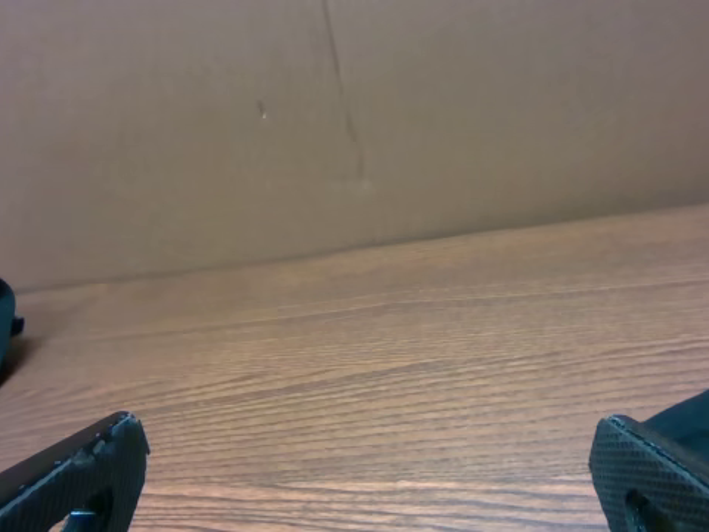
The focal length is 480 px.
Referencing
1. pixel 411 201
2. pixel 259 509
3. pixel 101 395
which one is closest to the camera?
pixel 259 509

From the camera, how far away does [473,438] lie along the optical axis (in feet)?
1.069

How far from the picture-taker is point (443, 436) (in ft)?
1.093

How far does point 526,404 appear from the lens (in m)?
0.342

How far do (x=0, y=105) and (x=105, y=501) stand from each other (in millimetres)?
723

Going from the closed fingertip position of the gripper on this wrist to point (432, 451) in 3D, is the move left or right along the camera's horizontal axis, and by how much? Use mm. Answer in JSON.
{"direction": "right", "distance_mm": 50}

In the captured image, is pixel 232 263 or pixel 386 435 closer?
pixel 386 435

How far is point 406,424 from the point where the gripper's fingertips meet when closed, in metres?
0.272

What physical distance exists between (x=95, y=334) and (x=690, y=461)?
0.654 m

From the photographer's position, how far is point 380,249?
25.31 inches

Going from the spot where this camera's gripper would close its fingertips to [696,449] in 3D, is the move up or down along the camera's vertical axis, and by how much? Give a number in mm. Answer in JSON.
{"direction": "down", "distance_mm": 72}

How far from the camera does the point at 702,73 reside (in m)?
0.502

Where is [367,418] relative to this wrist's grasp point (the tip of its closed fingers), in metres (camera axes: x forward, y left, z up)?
(0.270, -0.007, -0.082)

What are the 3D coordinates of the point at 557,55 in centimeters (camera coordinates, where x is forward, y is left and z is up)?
(51.1, -22.2, 22.9)

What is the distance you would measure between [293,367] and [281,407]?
2.05 inches

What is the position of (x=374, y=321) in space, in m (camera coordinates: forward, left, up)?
(0.487, -0.021, -0.056)

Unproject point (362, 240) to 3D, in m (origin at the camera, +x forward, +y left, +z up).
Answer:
(0.656, -0.012, 0.035)

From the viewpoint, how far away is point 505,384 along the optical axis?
0.364 m

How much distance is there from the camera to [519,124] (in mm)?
553

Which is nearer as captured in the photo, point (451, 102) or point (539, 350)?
point (539, 350)

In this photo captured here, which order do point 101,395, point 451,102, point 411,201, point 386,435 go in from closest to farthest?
point 386,435, point 101,395, point 451,102, point 411,201

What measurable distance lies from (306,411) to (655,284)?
1.101 ft

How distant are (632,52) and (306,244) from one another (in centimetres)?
44.9

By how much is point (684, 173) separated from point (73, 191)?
2.618ft

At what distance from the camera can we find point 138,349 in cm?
54.3

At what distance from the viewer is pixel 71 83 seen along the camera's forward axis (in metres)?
0.595

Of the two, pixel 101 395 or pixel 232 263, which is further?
pixel 232 263
